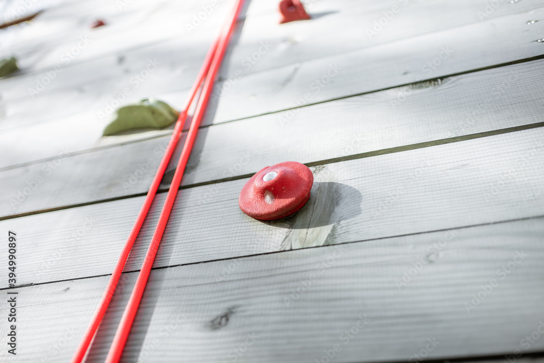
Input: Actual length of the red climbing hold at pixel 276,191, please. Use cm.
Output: 10.0 cm.
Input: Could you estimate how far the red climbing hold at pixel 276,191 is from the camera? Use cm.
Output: 64.4 cm.
